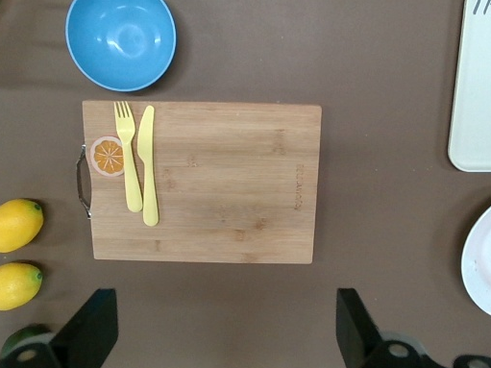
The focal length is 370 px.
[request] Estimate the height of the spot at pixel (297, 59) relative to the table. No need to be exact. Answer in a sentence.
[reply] Relative to the table, the height of the spot at pixel (297, 59) is 0 mm.
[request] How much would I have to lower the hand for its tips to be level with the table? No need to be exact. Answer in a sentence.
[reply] The fingertips are 375 mm off the table.
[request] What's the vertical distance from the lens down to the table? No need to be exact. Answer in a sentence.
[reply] The lens's height over the table is 523 mm.
